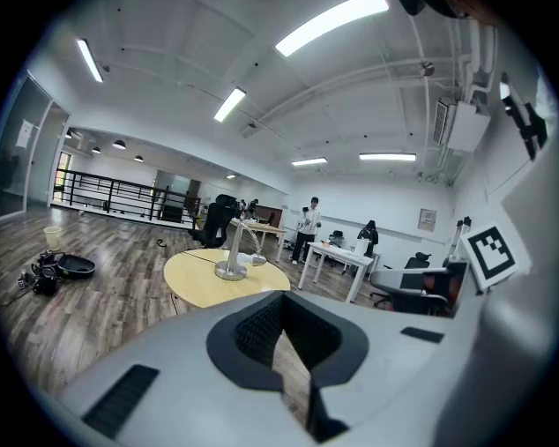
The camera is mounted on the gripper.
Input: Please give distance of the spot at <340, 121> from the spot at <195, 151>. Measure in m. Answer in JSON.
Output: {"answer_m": 4.00}
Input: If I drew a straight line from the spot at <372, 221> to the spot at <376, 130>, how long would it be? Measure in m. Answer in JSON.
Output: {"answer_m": 2.24}
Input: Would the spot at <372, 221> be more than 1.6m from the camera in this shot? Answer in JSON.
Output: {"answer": true}
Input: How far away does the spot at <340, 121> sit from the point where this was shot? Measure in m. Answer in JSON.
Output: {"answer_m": 2.45}
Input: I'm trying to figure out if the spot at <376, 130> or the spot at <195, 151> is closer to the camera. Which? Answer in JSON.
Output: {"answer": "spot at <376, 130>"}
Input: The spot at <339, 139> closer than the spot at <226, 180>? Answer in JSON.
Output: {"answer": true}
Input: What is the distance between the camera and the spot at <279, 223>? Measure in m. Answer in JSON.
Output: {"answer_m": 6.32}
